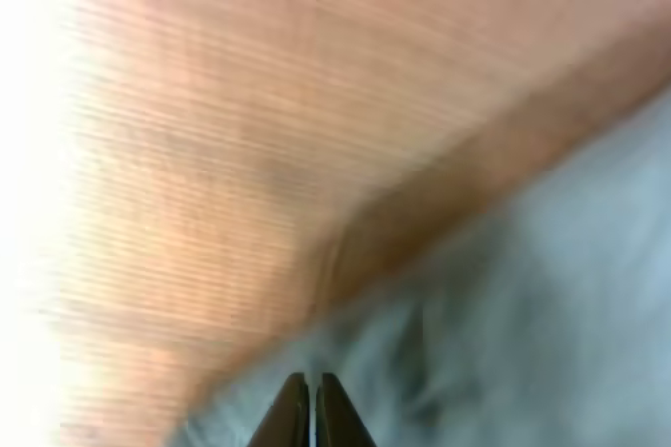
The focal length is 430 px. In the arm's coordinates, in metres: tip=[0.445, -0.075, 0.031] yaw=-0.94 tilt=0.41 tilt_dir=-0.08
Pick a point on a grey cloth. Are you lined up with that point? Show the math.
Grey cloth: pixel (536, 362)
Spot straight below the gripper: (276, 326)
Error right in the image ≈ 0.105 m
Error up in the image ≈ -0.024 m
Image right, in the arm's axes = (cos(yaw), sin(yaw)) = (cos(-0.94), sin(-0.94)) = (0.590, -0.808)
Image up, in the arm's axes = (-sin(yaw), cos(yaw)) = (0.808, 0.590)
Move = error right * image right + error up * image up = 0.105 * (0.590, -0.808) + (-0.024) * (0.808, 0.590) = (0.043, -0.099) m
Goal = tip + move = (0.445, -0.075) + (0.043, -0.099) = (0.488, -0.174) m
Distance to move = sqrt(0.043^2 + (-0.099)^2) = 0.108 m
Lined up (within 0.02 m)? 0.108 >= 0.02, so no
